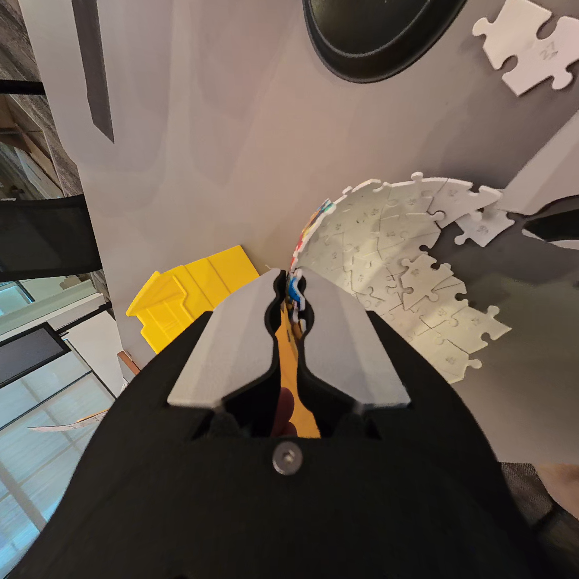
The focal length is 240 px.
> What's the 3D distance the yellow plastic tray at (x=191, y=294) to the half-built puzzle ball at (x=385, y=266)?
17.0 centimetres
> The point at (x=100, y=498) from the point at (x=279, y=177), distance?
21.8 centimetres
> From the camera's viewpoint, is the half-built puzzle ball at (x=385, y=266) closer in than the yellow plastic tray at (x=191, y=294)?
yes
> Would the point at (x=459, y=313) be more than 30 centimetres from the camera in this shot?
no
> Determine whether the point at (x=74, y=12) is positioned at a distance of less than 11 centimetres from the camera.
no
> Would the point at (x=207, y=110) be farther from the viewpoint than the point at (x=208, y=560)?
yes
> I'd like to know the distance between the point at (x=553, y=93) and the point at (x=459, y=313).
11.7 centimetres
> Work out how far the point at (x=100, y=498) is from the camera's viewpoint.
4.7 centimetres
